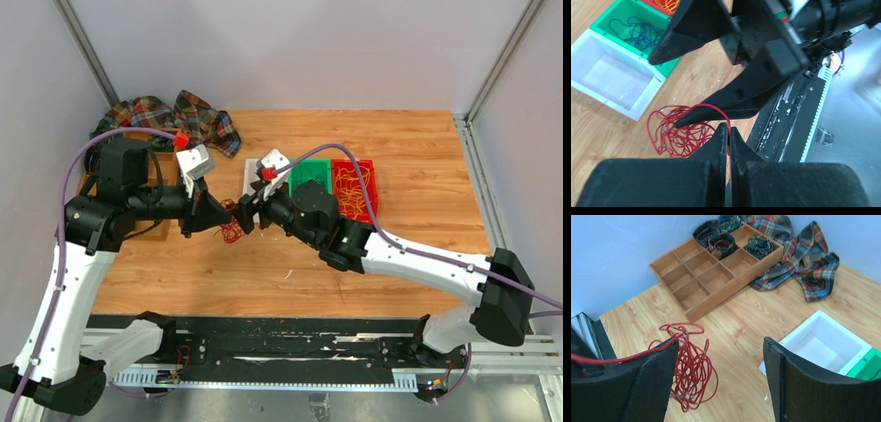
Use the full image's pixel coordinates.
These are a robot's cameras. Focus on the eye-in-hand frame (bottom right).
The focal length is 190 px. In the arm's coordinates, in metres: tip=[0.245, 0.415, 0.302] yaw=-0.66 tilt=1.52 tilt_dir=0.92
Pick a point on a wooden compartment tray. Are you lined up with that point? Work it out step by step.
Wooden compartment tray: at (716, 267)
Where the gripper would land if lowered straight down: (736, 412)
Gap right in the image ~ -0.048 m
Gap up in the image ~ 0.380 m
Image right, in the arm's axes = (cos(yaw), sin(yaw)) = (cos(-0.66), sin(-0.66)) = (0.790, -0.613)
Image up, in the arm's axes = (-sin(yaw), cos(yaw)) = (0.613, 0.790)
Move = gap right * image right + gap up * image up = -0.048 * (0.790, -0.613) + 0.380 * (0.613, 0.790) = (0.195, 0.330) m
Goal = tip + move = (0.245, 0.415) + (0.195, 0.330) = (0.440, 0.745) m
Length of the move = sqrt(0.195**2 + 0.330**2) = 0.383 m
Lined up (within 0.02 m)? 0.383 >= 0.02, so no
